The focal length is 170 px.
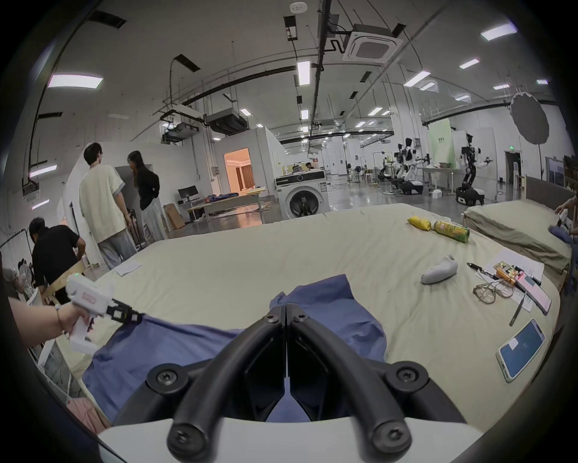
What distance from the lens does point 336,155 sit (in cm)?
718.7

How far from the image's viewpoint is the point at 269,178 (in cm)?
662.7

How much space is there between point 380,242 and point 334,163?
7669mm

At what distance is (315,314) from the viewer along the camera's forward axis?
306 mm

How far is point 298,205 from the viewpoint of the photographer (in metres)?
2.09

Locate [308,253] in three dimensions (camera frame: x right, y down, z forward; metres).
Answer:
(0.065, 0.076, 0.583)

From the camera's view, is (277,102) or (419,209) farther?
(277,102)

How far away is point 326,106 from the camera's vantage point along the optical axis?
6927mm

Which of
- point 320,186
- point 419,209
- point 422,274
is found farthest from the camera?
point 320,186

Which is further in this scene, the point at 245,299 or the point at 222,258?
the point at 222,258

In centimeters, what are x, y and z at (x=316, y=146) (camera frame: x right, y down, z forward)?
(123.5, -395.9, 720.9)

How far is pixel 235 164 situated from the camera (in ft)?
22.53

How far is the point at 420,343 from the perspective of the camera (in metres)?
0.19

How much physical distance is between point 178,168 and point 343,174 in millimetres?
6991

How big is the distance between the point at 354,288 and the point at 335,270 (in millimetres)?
96

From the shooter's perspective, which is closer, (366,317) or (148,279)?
(366,317)

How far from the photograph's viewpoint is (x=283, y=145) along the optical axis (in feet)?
24.85

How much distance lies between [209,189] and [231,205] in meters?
5.09

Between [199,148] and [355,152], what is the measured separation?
6.74 meters

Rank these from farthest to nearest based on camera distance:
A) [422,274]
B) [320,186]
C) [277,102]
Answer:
1. [277,102]
2. [320,186]
3. [422,274]

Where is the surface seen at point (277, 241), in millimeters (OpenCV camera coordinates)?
(-53, 43, 745)

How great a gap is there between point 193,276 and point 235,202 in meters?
1.48

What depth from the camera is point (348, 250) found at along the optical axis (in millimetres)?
546
